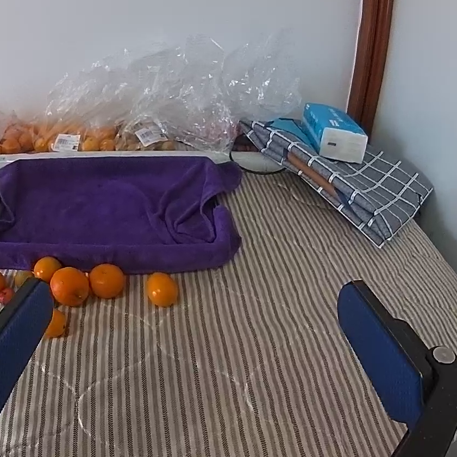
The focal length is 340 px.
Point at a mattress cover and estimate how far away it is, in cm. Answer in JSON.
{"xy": [232, 402], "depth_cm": 24.8}
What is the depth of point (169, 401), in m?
0.249
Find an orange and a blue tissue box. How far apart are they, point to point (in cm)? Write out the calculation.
Orange: at (106, 277), depth ≈ 33.6 cm
Blue tissue box: at (335, 135), depth ≈ 52.8 cm
Gap in the image plane ≈ 37.7 cm
Depth gap = 52.8 - 33.6 = 19.2 cm
Total distance = sqrt(gap in the image plane^2 + depth gap^2) = sqrt(37.7^2 + 19.2^2) = 42.3 cm
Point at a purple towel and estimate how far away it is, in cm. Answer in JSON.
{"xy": [136, 213], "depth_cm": 45.8}
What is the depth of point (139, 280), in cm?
37.0
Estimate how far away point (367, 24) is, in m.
0.610
